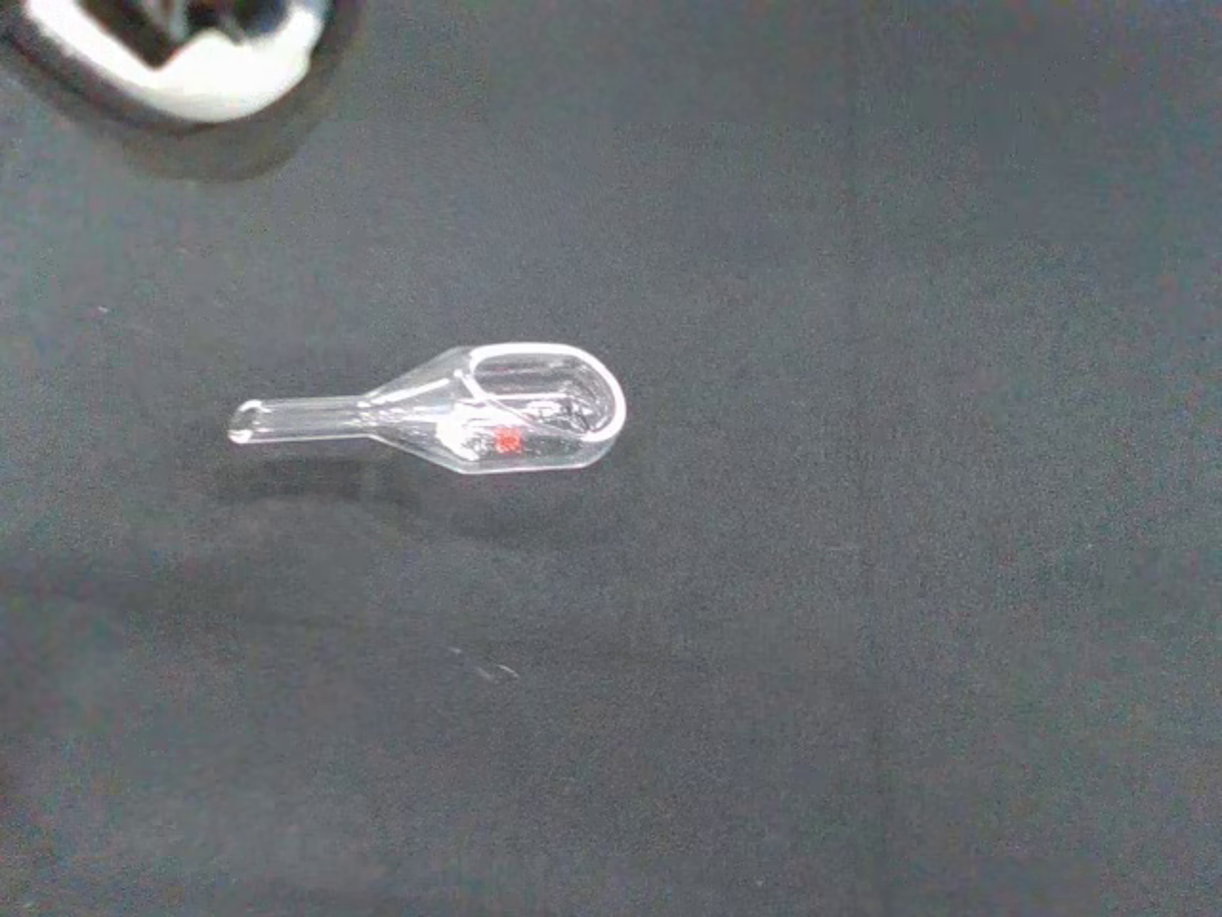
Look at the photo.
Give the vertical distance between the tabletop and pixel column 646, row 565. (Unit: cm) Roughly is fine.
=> It's 0 centimeters up.
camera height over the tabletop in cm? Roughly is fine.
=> It's 29 centimeters up.
